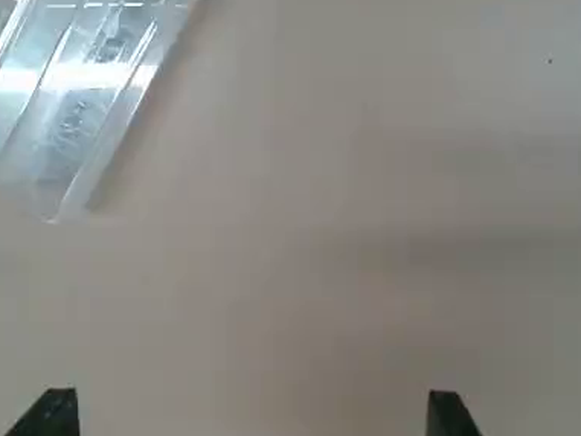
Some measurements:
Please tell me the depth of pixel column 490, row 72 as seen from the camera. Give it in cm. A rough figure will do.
Around 56 cm.

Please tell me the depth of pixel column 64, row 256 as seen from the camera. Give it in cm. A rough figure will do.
Around 59 cm.

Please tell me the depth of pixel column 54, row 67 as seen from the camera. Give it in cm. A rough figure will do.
Around 54 cm.

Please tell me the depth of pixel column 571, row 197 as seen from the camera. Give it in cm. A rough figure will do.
Around 58 cm.

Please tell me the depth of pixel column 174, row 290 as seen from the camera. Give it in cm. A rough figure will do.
Around 60 cm.

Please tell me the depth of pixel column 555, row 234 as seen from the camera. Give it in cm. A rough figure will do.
Around 58 cm.

